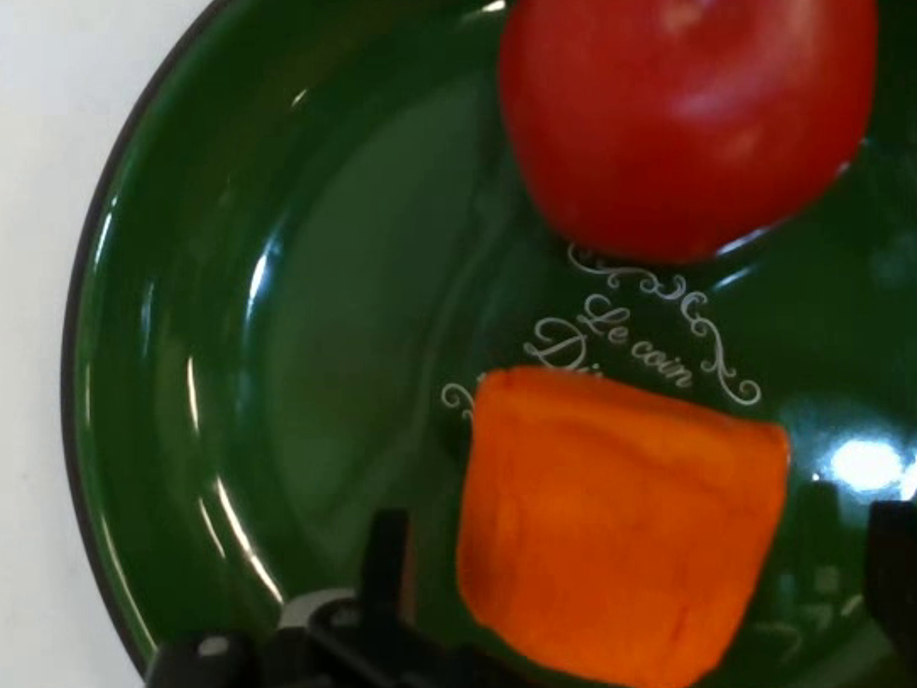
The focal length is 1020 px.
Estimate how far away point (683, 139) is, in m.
0.177
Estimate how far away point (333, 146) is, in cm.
24.6
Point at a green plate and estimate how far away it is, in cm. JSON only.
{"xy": [244, 394], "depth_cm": 24.7}
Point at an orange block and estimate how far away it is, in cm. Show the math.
Pixel: (615, 535)
Endpoints: (464, 492), (758, 574)
Size in pixels = √((758 - 464)² + (574 - 492)²) = 305 px
Real size ≈ 5.5 cm
Depth = focal length × real size / size in pixels = 1020 × 5.5 / 305 = 18.4 cm
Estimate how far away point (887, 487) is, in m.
0.221
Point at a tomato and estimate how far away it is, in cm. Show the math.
Pixel: (686, 98)
Endpoints: (502, 108), (870, 108)
Size in pixels = 870 - 502 = 368 px
Real size ≈ 6.8 cm
Depth = focal length × real size / size in pixels = 1020 × 6.8 / 368 = 18.8 cm
